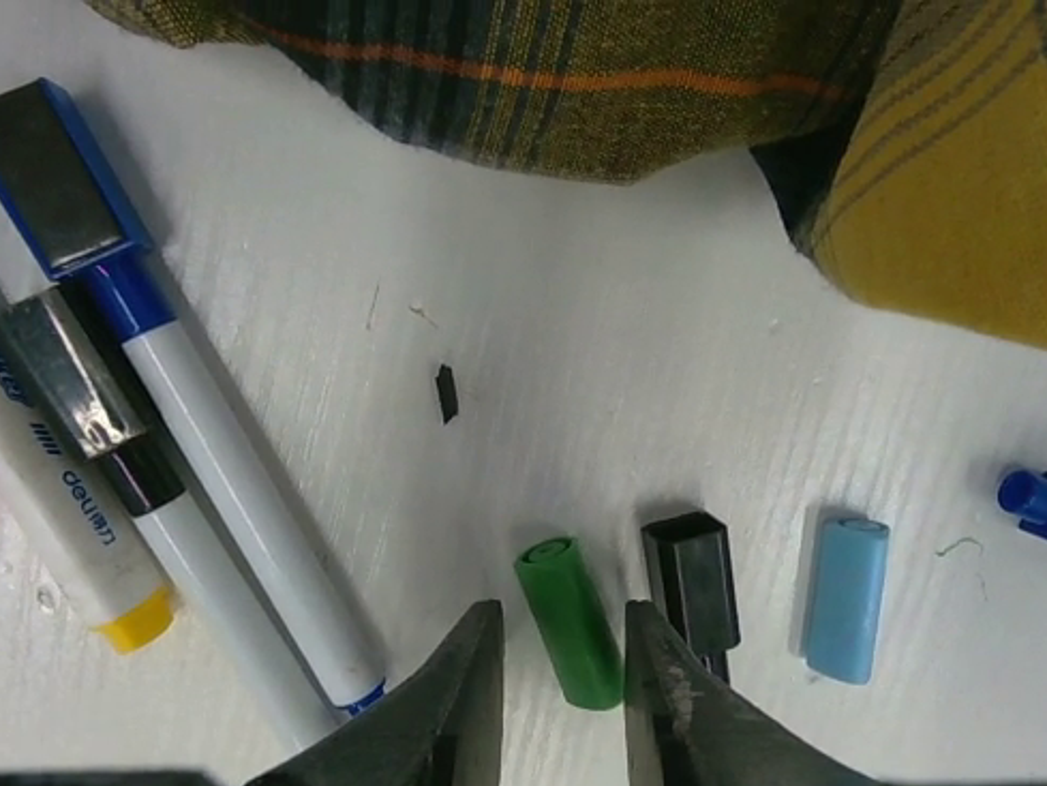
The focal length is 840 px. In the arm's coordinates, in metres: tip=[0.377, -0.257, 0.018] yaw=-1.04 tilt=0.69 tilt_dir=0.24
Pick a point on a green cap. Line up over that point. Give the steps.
Green cap: at (566, 605)
Going straight down, the gripper lands at: (562, 620)
Error right in the image ≈ 0.000 m
Error up in the image ≈ 0.004 m
Image right, in the arm's axes = (cos(yaw), sin(yaw)) = (cos(-1.04), sin(-1.04)) = (0.506, -0.862)
Image up, in the arm's axes = (-sin(yaw), cos(yaw)) = (0.862, 0.506)
Move = error right × image right + error up × image up = 0.000 × (0.506, -0.862) + 0.004 × (0.862, 0.506) = (0.003, 0.002) m
Target = tip + move = (0.377, -0.257) + (0.003, 0.002) = (0.380, -0.255) m
Length of the move = √(0.003² + 0.002²) = 0.004 m
Lined up before the move (within 0.02 m)? 0.004 < 0.02, so yes
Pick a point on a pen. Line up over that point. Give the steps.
Pen: at (28, 138)
Going straight down, the gripper lands at: (562, 620)
Error right in the image ≈ -0.072 m
Error up in the image ≈ 0.076 m
Image right, in the arm's axes = (cos(yaw), sin(yaw)) = (cos(-1.04), sin(-1.04)) = (0.506, -0.862)
Image up, in the arm's axes = (-sin(yaw), cos(yaw)) = (0.862, 0.506)
Move = error right × image right + error up × image up = -0.072 × (0.506, -0.862) + 0.076 × (0.862, 0.506) = (0.029, 0.101) m
Target = tip + move = (0.377, -0.257) + (0.029, 0.101) = (0.406, -0.156) m
Length of the move = √(0.029² + 0.101²) = 0.105 m
Lined up before the move (within 0.02 m)? 0.105 ≥ 0.02, so no
